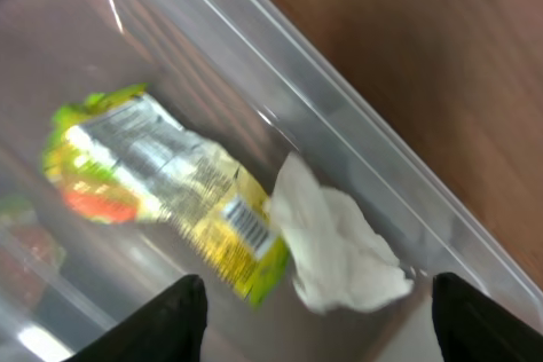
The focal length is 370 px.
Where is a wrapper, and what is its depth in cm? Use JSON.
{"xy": [157, 188], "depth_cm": 17.6}
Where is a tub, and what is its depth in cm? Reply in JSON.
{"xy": [386, 172], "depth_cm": 17.4}
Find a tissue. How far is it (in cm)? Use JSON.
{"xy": [335, 253], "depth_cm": 21.0}
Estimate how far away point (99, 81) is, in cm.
21.1
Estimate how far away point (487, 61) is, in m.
0.290
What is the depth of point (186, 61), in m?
0.224
